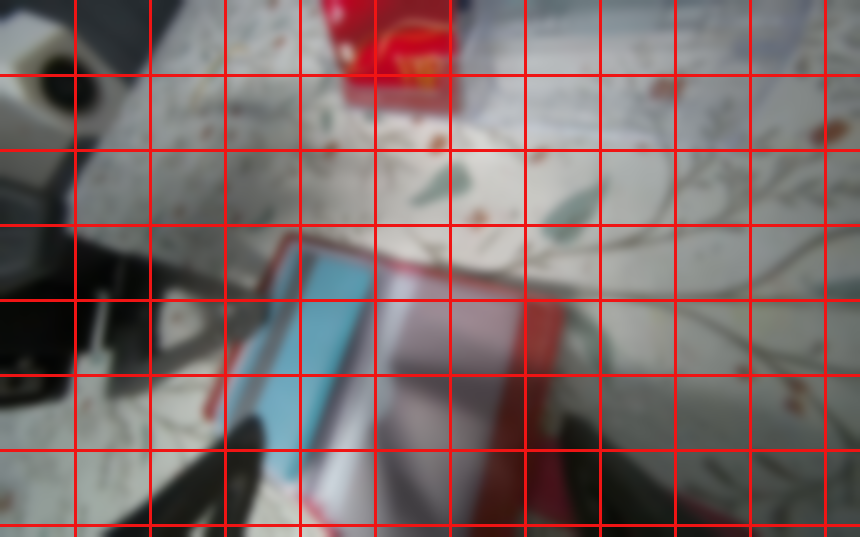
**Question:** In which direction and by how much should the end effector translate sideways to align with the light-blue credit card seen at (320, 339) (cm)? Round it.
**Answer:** My estimate is 4 centimetres to the left.

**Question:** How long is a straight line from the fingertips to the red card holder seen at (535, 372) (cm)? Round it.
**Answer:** The gap is 4 centimetres.

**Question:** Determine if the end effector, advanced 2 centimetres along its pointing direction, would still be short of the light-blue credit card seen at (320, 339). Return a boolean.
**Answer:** true

